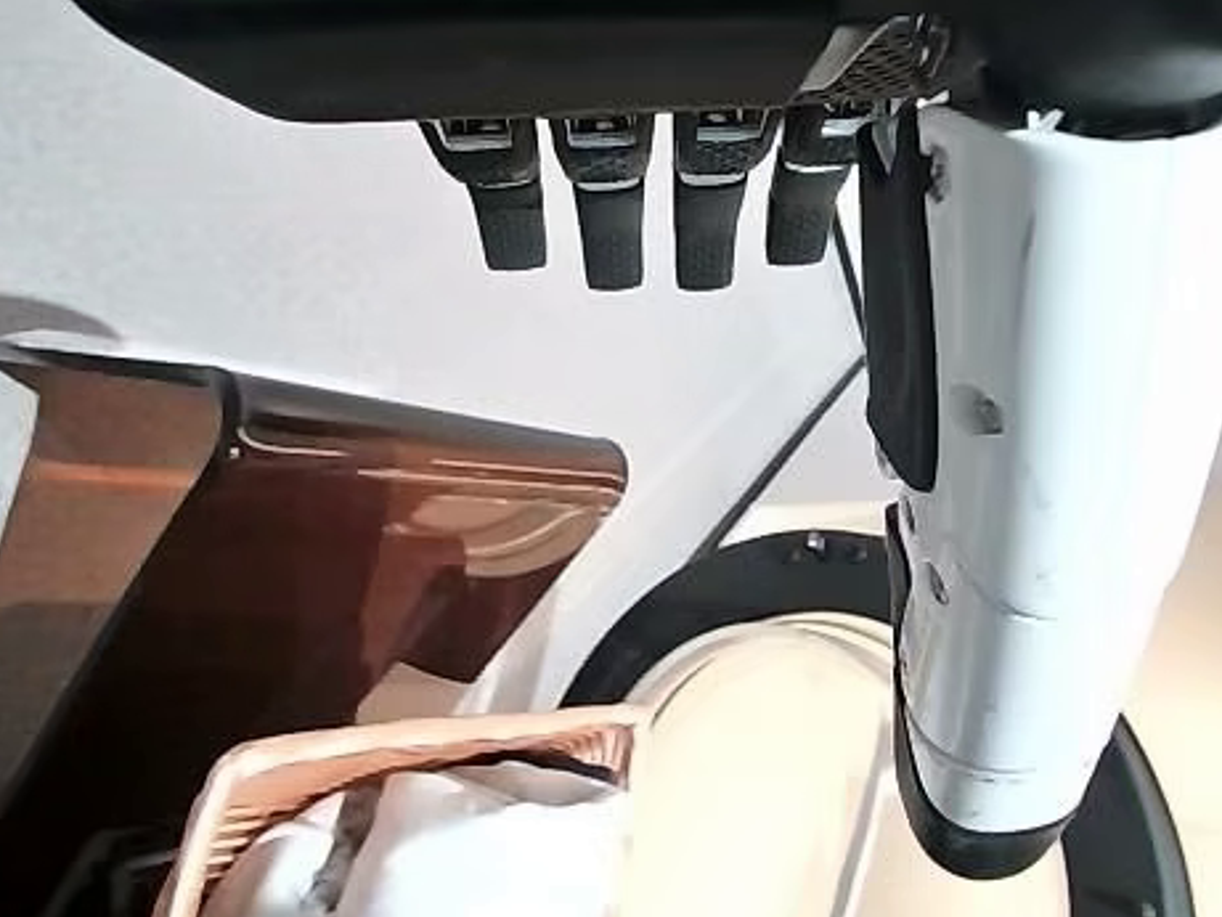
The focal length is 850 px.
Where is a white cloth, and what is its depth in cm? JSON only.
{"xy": [483, 870], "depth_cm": 32.6}
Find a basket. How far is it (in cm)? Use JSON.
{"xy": [271, 777], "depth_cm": 32.2}
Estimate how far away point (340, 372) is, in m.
0.78
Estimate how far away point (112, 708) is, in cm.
39.9
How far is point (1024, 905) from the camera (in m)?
0.44
